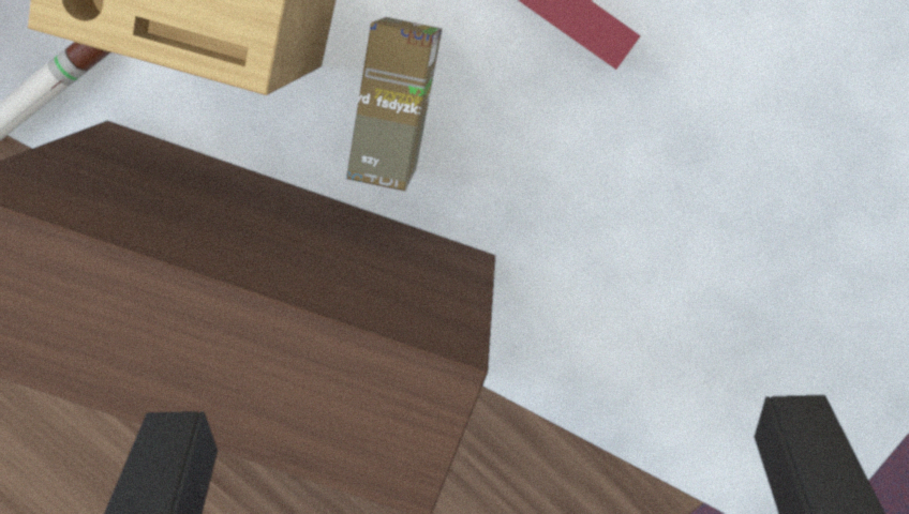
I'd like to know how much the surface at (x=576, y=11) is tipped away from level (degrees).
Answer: 0
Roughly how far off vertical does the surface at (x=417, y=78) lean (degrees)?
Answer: 89
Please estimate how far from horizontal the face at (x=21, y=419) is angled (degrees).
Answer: 0
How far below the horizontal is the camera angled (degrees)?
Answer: 71
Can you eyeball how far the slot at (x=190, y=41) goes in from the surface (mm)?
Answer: 11
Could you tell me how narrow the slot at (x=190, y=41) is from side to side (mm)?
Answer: 6
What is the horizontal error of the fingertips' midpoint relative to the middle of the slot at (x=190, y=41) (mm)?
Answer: 102
